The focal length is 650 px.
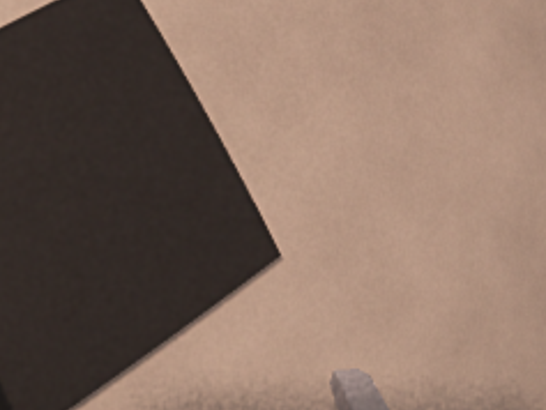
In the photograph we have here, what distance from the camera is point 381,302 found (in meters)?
0.135

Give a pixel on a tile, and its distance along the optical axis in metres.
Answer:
(51, 201), 0.096 metres

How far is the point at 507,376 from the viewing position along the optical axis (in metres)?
0.160

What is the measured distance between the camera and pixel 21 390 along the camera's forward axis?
0.300ft

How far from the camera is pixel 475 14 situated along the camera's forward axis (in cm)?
15.9

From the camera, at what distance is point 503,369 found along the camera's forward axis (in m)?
0.159
